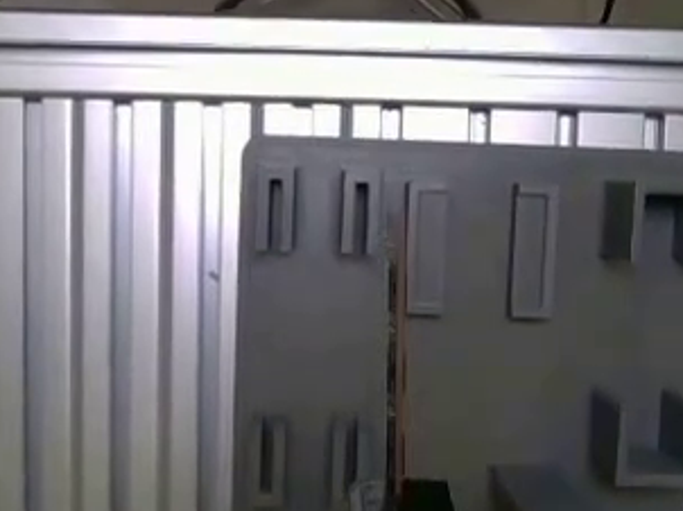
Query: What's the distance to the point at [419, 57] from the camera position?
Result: ~39.9 centimetres
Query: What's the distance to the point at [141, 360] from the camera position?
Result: ~40.2 centimetres
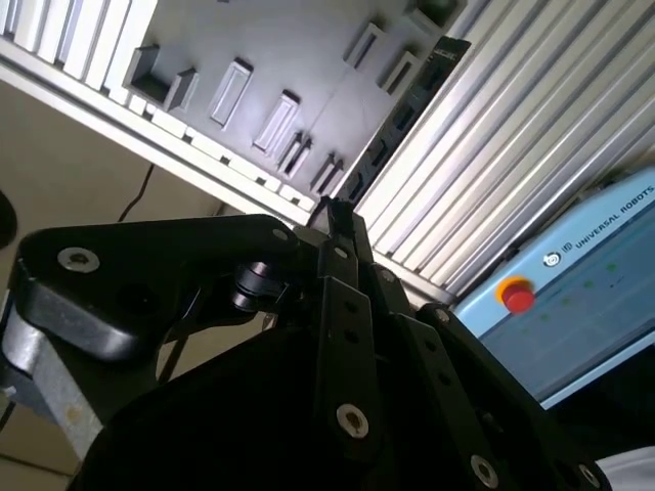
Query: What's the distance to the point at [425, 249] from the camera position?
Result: ~44.2 centimetres
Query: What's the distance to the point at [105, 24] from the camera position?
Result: ~33.3 centimetres
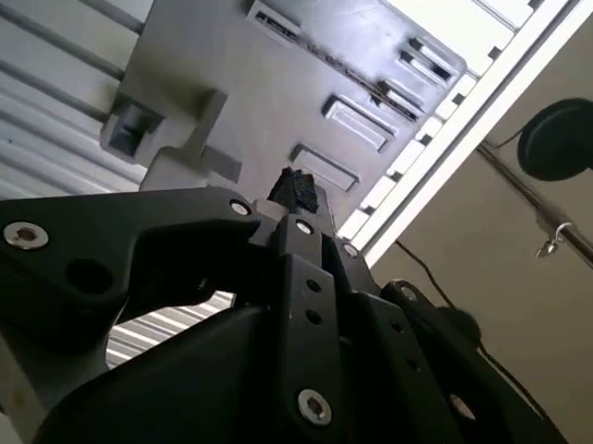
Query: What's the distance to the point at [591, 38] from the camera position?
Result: ~105.8 centimetres
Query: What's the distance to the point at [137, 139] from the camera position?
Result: ~32.9 centimetres
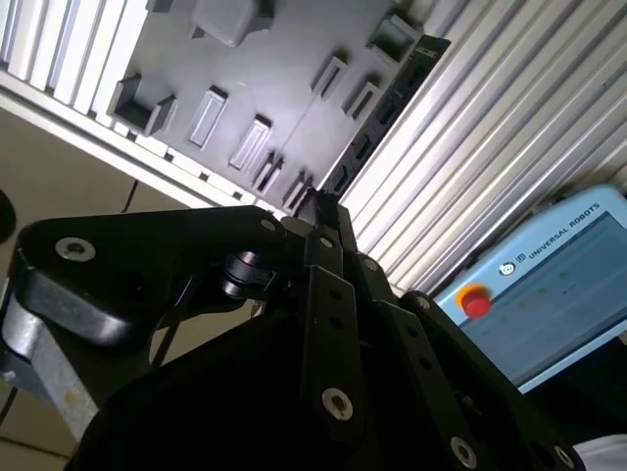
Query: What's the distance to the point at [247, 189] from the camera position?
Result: ~40.2 centimetres
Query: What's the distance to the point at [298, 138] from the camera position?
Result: ~37.6 centimetres
